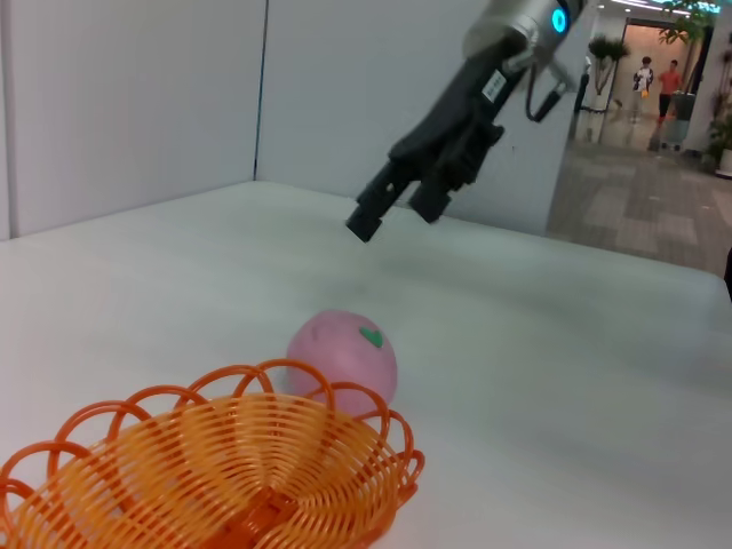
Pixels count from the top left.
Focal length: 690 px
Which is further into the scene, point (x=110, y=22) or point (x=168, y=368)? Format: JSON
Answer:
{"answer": "point (x=110, y=22)"}
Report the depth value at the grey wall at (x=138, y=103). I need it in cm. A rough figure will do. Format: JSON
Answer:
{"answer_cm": 65}
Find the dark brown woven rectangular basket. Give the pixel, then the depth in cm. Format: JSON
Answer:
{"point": null, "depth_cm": null}
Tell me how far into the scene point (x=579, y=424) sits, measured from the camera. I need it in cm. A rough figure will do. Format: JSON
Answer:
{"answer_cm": 38}
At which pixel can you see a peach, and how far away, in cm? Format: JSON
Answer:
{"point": [341, 356], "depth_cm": 32}
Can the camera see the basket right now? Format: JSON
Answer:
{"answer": true}
